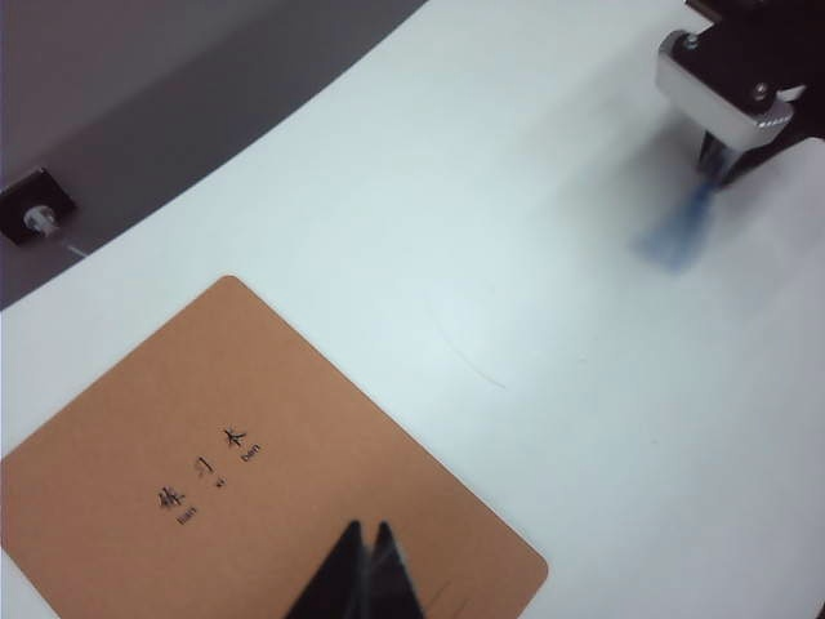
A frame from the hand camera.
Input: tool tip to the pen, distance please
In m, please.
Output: ~0.363 metres
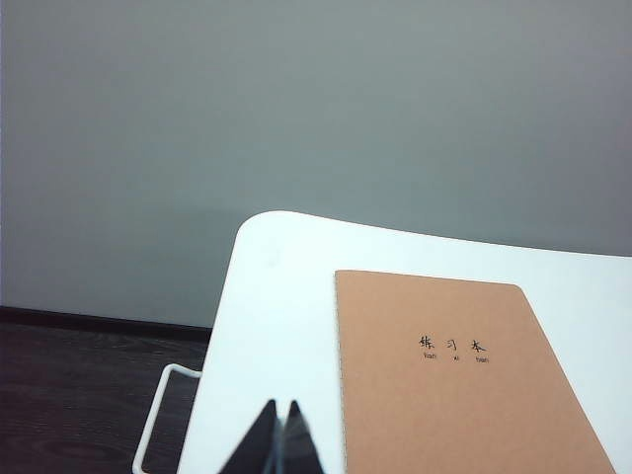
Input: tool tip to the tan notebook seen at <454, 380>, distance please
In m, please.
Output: ~0.275 metres
